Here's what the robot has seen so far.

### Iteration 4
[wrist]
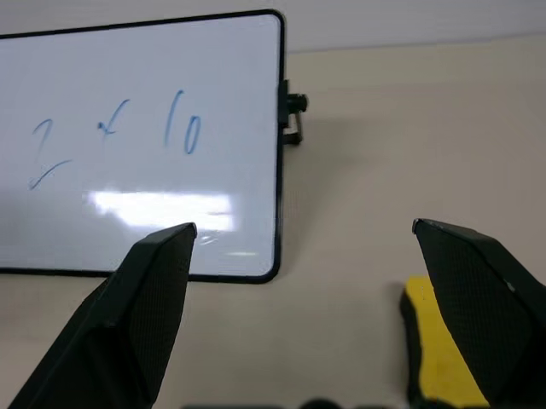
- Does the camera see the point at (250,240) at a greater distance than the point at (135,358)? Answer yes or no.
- Yes
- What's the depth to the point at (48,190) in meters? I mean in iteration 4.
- 0.267 meters
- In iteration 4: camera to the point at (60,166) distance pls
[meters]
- 0.268 meters

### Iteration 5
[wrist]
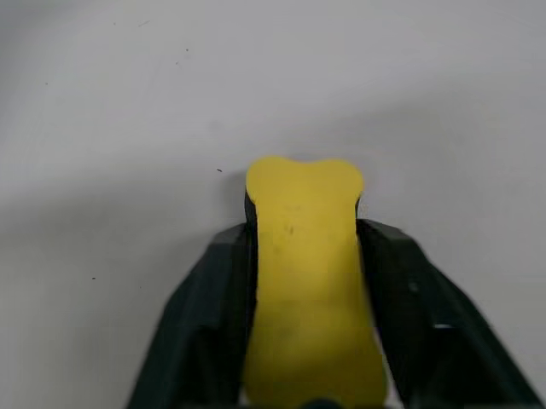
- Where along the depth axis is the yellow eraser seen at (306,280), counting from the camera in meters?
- 0.082 meters
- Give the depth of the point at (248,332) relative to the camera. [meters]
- 0.079 meters
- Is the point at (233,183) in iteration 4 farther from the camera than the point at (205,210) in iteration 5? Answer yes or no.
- Yes

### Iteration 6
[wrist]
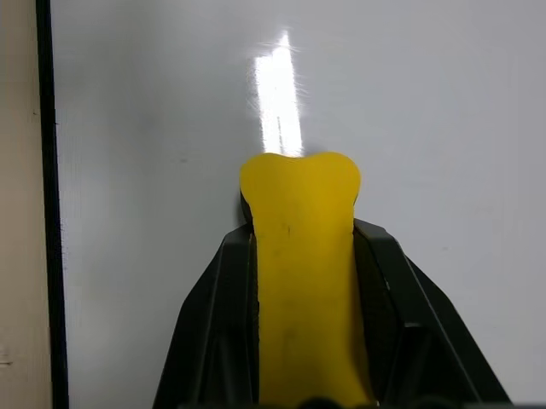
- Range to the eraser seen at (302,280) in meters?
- 0.081 meters
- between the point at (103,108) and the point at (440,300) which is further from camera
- The point at (103,108)
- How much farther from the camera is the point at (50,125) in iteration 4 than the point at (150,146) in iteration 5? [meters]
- 0.153 meters
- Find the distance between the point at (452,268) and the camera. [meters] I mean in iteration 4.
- 0.083 meters
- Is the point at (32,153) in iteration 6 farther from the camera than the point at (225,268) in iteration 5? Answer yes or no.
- Yes
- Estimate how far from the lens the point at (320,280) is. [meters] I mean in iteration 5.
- 0.082 meters
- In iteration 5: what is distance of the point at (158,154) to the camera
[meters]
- 0.122 meters
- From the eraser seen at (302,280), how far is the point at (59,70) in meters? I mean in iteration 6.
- 0.100 meters
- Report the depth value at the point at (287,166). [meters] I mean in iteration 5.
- 0.100 meters
